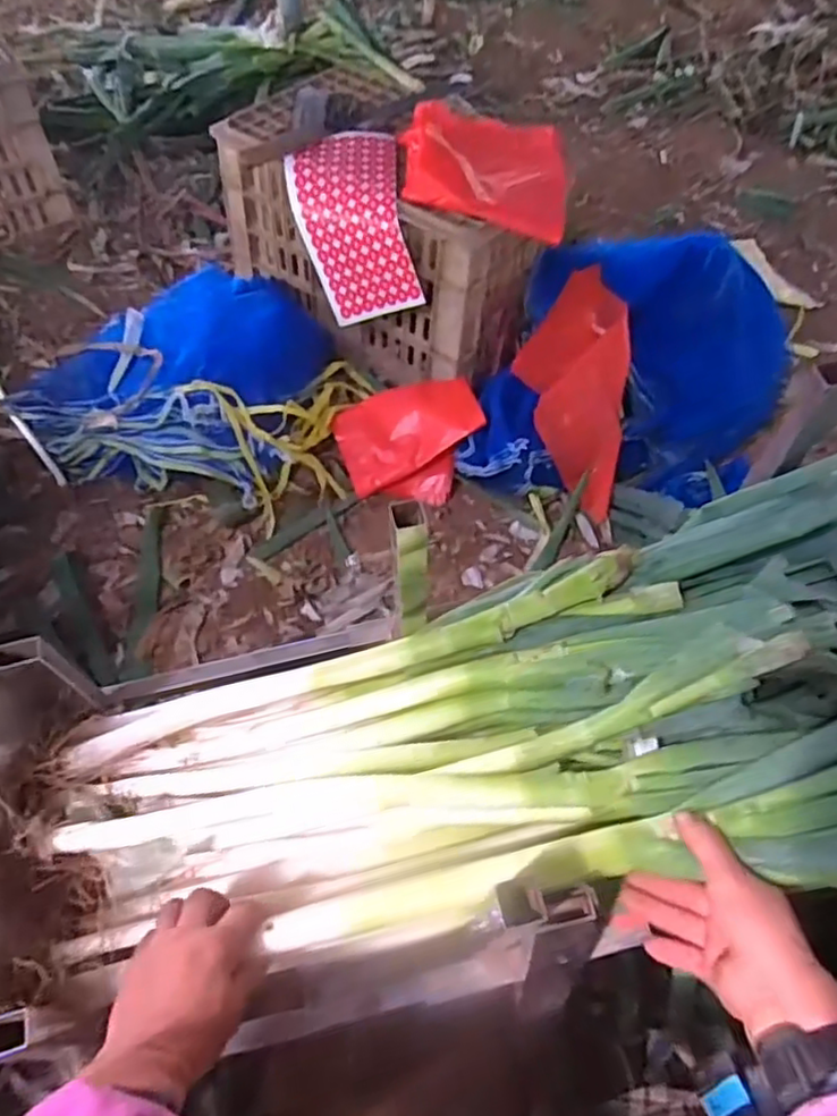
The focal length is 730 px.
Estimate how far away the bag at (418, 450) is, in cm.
110.3
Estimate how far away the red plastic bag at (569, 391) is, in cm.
107.9
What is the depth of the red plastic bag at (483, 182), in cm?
106.9
